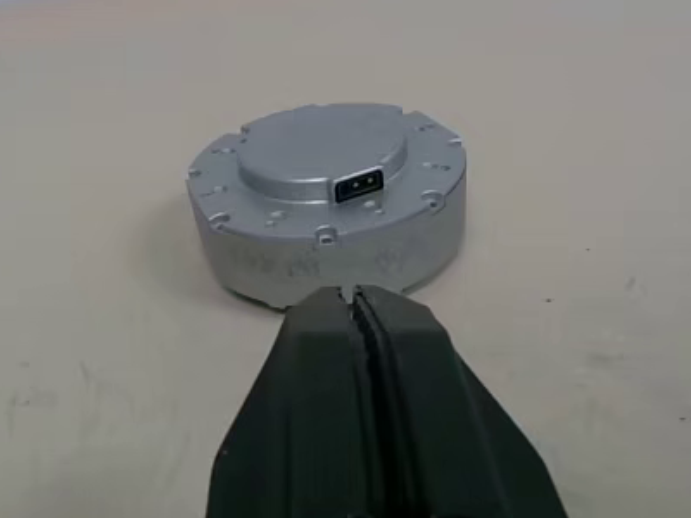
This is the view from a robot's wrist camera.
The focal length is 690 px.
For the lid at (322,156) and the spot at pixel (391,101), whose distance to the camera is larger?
the spot at pixel (391,101)
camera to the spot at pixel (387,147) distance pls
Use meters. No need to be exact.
0.20 m
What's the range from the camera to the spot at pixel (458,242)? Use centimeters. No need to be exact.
21 cm
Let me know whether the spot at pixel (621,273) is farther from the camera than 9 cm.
yes
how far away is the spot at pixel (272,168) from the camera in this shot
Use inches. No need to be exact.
8 in
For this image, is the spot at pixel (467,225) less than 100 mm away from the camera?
no
